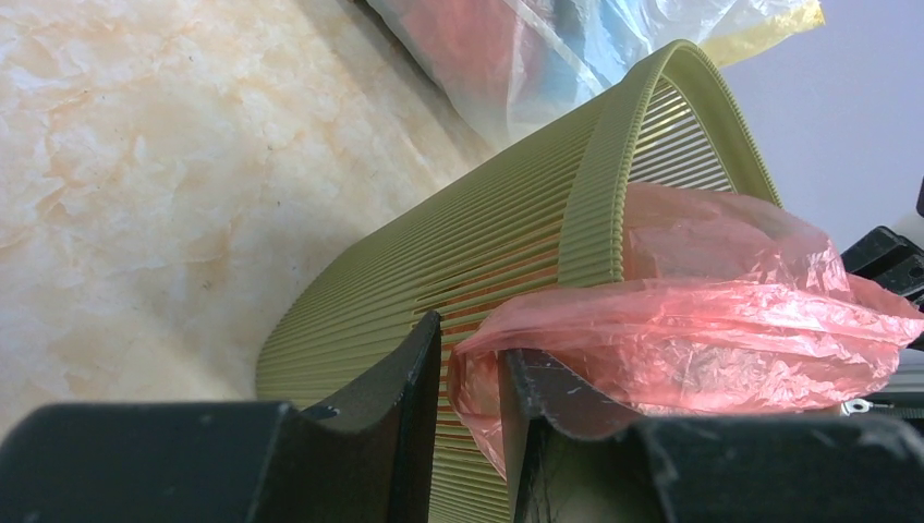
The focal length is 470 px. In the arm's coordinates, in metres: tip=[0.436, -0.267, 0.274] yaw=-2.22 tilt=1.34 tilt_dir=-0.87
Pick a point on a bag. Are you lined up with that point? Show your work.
Bag: at (739, 329)
Going straight down, the gripper lands at: (469, 322)
Offset right in the picture ≈ 0.047 m
Offset up in the picture ≈ -0.006 m
Picture right, in the arm's axes = (cos(yaw), sin(yaw)) = (cos(-2.22), sin(-2.22)) = (-0.605, -0.797)
Picture up, in the arm's axes = (-sin(yaw), cos(yaw)) = (0.797, -0.605)
Move = offset right * picture right + offset up * picture up = 0.047 * (-0.605, -0.797) + (-0.006) * (0.797, -0.605) = (-0.033, -0.034) m
Target = tip + move = (0.436, -0.267) + (-0.033, -0.034) = (0.403, -0.301) m
Length of the move = sqrt((-0.033)^2 + (-0.034)^2) = 0.047 m
Lined up (within 0.02 m)? 0.047 >= 0.02, so no
